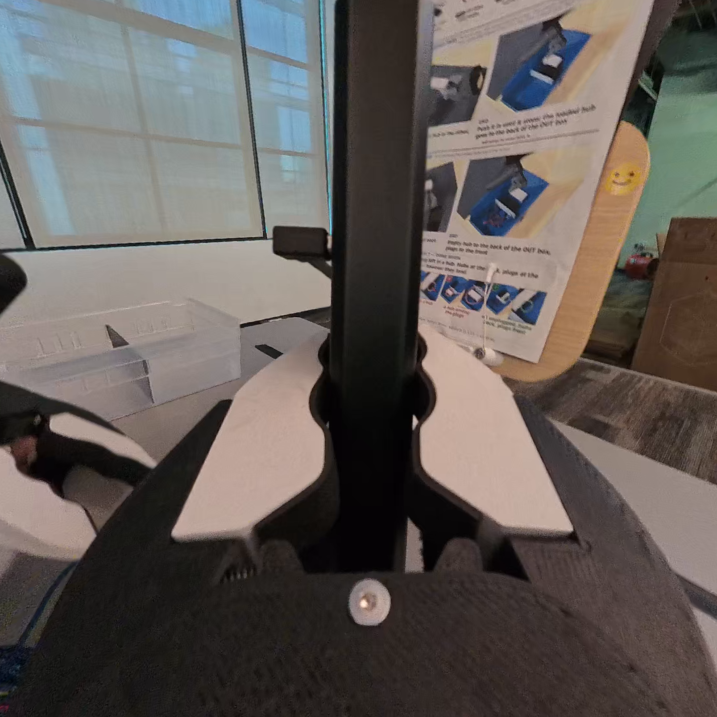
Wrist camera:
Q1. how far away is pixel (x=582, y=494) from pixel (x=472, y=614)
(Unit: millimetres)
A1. roughly 34 mm

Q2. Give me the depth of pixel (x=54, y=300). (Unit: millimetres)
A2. roughly 2372 mm

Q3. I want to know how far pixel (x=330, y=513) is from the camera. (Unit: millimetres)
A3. roughly 79 mm

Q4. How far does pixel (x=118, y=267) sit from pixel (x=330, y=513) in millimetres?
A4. roughly 3027 mm

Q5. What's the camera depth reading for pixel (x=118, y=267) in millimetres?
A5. roughly 2538 mm

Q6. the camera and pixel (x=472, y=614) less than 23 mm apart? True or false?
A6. false

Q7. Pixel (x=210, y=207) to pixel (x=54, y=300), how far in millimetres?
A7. roughly 1226 mm

